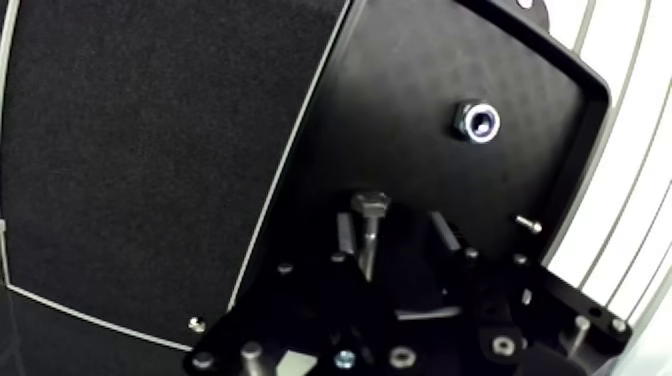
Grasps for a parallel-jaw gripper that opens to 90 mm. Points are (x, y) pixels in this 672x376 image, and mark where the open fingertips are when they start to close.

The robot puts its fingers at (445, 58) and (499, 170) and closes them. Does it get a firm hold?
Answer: Yes

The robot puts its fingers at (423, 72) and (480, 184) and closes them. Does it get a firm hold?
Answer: No

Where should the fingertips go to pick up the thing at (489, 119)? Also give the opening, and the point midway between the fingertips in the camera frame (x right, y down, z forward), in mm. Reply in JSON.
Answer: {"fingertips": [[457, 164], [482, 78]], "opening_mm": 44, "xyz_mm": [72, -34, 173]}

